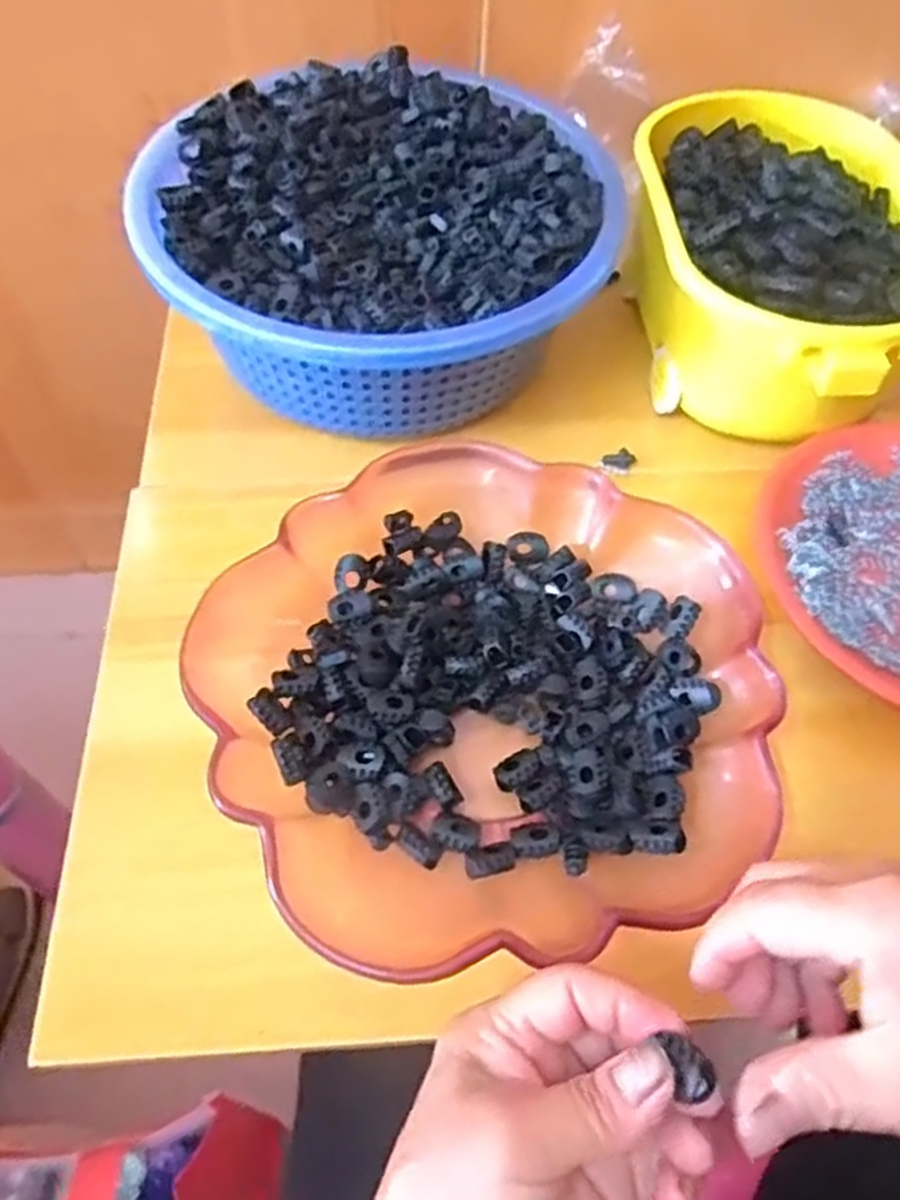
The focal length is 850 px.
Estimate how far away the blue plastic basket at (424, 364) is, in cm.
52.1
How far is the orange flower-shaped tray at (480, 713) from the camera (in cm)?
39.2
